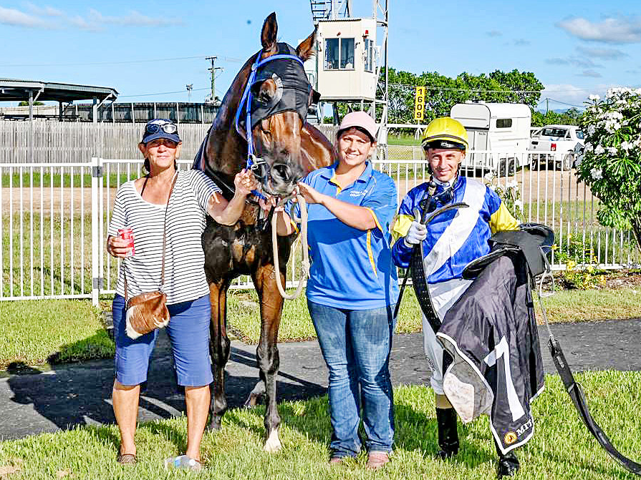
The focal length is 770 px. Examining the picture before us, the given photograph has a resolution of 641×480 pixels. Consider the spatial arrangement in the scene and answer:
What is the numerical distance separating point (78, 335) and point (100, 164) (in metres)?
2.64

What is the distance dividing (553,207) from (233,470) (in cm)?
861

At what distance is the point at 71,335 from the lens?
25.8 feet

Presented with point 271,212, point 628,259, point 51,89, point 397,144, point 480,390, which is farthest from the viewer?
point 397,144

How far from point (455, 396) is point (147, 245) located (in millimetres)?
1862

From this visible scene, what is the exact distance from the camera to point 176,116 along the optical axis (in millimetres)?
43678

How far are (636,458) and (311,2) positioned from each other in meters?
33.5

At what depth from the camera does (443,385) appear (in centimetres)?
389

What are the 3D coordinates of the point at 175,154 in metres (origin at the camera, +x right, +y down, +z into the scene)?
(-0.83, -0.49, 4.43)

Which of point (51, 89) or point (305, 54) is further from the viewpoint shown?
point (51, 89)

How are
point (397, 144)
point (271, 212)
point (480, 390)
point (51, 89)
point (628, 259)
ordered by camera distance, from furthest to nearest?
1. point (397, 144)
2. point (51, 89)
3. point (628, 259)
4. point (271, 212)
5. point (480, 390)

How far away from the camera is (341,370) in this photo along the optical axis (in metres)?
4.40

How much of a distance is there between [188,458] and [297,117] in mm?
2037

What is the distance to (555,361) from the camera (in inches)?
160

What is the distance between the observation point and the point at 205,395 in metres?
4.44

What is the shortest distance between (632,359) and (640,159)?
4.36 m

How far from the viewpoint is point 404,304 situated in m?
9.42

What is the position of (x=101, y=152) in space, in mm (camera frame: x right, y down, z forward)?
(-9065, -3645, 31897)

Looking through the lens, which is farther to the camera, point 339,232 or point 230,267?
point 230,267

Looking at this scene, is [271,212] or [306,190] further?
[271,212]

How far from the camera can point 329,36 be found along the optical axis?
35218mm

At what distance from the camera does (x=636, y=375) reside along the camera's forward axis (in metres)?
6.29

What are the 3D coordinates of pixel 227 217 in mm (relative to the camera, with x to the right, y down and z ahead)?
(-520, -124, 4297)
